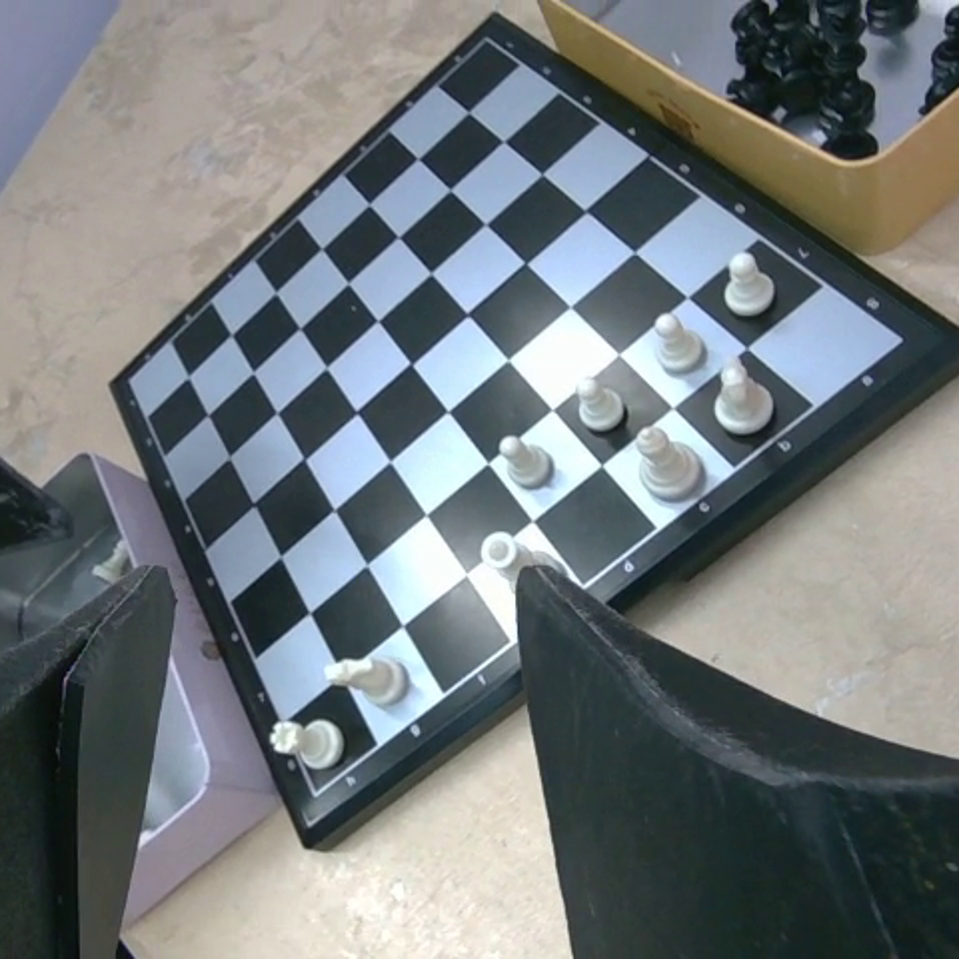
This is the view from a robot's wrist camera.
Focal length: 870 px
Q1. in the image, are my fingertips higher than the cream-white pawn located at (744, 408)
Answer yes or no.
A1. no

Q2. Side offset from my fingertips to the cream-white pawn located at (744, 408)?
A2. right by 0.127m

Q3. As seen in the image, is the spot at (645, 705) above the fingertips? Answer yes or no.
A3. no

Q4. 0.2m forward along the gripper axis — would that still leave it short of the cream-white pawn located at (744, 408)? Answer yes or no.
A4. no

